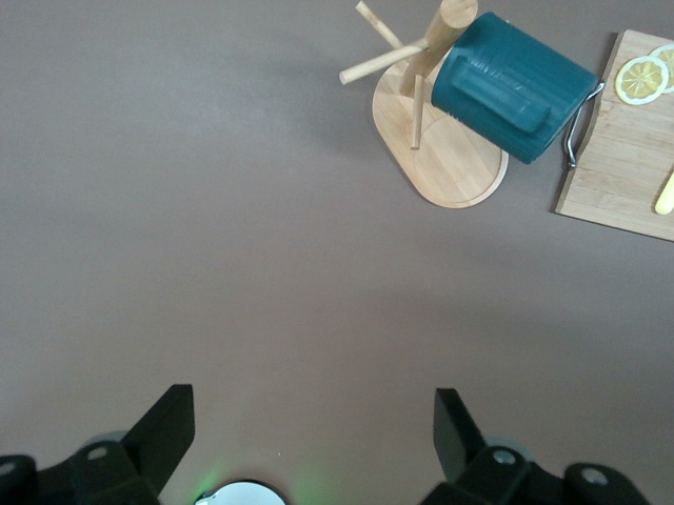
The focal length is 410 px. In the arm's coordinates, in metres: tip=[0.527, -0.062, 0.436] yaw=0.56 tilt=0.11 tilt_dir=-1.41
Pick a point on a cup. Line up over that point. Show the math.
Cup: at (506, 84)
Spot straight below the gripper: (345, 243)
Gap right in the picture ≈ 0.123 m
Gap up in the picture ≈ 0.155 m
Picture right, in the arm's axes = (cos(yaw), sin(yaw)) = (cos(0.56), sin(0.56)) = (0.847, 0.531)
Picture up, in the arm's axes = (-sin(yaw), cos(yaw)) = (-0.531, 0.847)
Move = gap right × picture right + gap up × picture up = 0.123 × (0.847, 0.531) + 0.155 × (-0.531, 0.847) = (0.022, 0.197) m
Goal = tip + move = (0.527, -0.062) + (0.022, 0.197) = (0.549, 0.135) m
Length of the move = √(0.022² + 0.197²) = 0.198 m
Lined up to begin with (within 0.02 m)? 0.198 ≥ 0.02, so no
